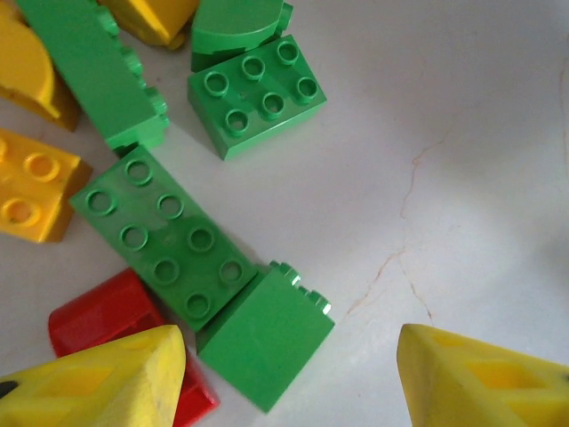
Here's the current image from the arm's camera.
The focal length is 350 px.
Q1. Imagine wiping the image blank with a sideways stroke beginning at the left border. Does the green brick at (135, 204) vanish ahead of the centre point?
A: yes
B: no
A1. A

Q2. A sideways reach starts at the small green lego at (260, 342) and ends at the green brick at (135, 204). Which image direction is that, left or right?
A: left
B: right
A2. A

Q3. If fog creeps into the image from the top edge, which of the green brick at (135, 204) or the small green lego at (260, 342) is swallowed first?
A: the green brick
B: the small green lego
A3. A

